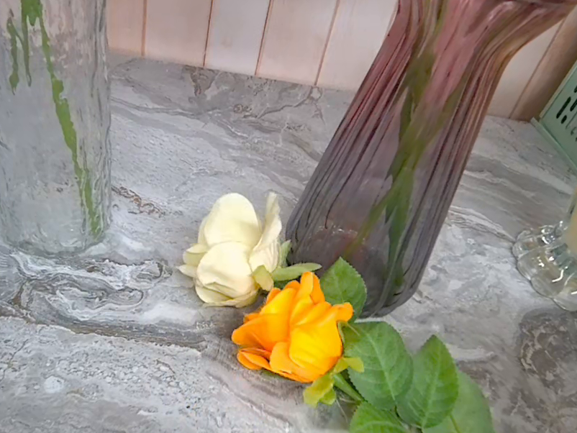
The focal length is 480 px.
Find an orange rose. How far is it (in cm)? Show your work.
Pixel: (288, 336)
Endpoints: (263, 306), (333, 366)
Apparent span = sqrt((333 - 263)^2 + (366 - 306)^2) = 92 px
Real span ≈ 5.0 cm
Depth = focal length * real span / apparent span = 480 * 5.0 / 92 = 26.1 cm
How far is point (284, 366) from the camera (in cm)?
26.9
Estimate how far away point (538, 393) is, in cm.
33.1
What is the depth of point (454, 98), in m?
0.245
